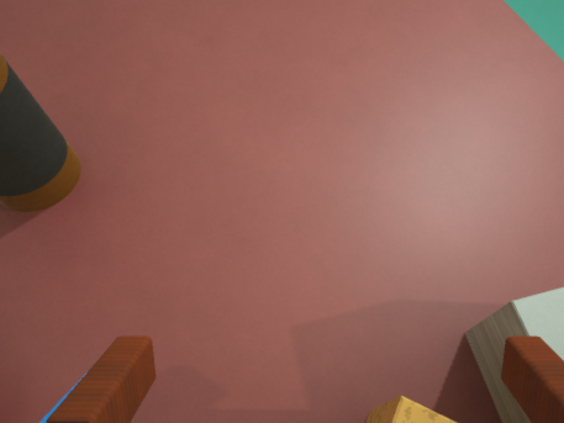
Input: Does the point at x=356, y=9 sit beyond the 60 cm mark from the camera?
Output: No
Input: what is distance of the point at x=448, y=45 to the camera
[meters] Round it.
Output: 0.27
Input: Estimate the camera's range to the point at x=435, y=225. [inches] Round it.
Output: 8
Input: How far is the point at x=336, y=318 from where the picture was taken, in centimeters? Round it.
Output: 19
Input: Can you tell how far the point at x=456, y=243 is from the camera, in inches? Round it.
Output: 8
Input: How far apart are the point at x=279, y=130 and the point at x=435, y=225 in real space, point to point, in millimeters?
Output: 96
